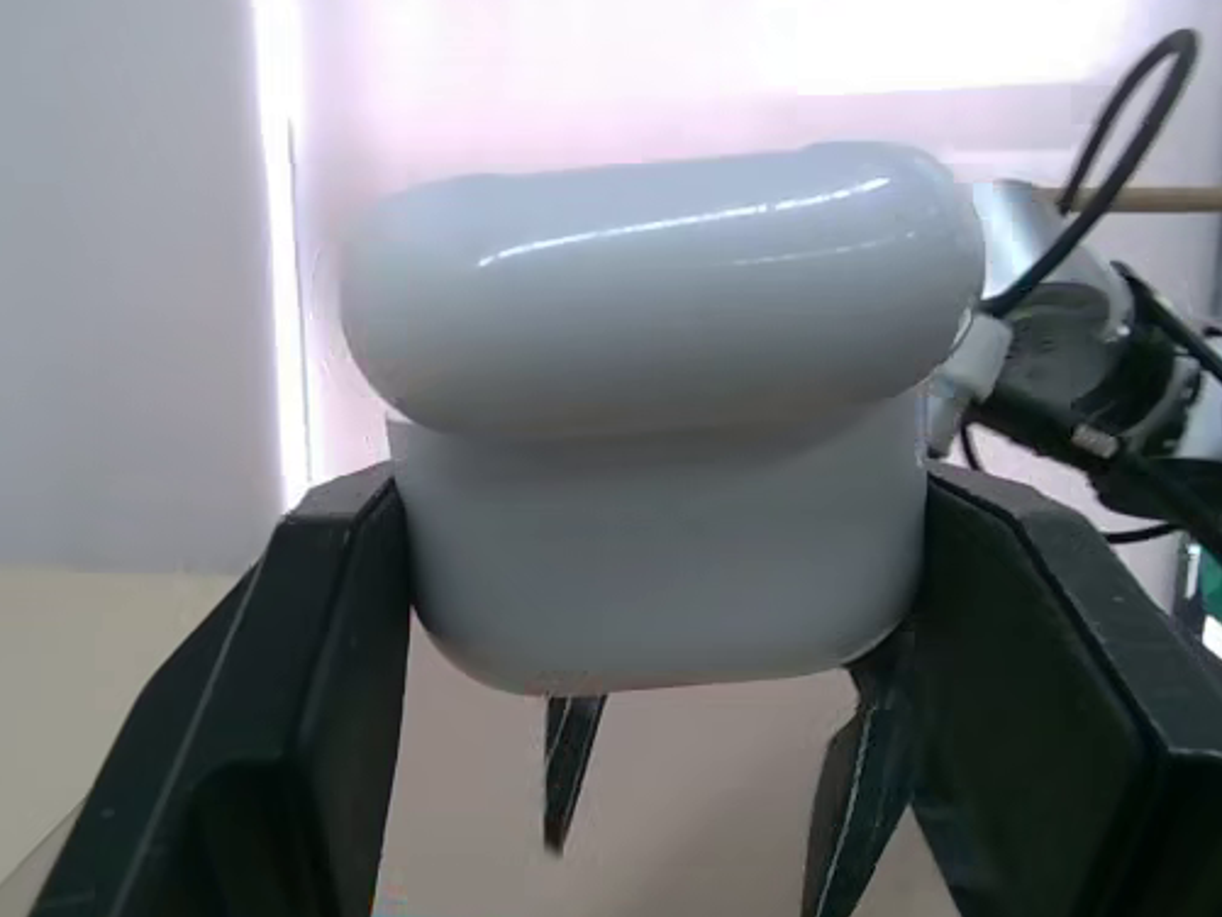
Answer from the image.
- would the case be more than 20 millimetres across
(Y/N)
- Y
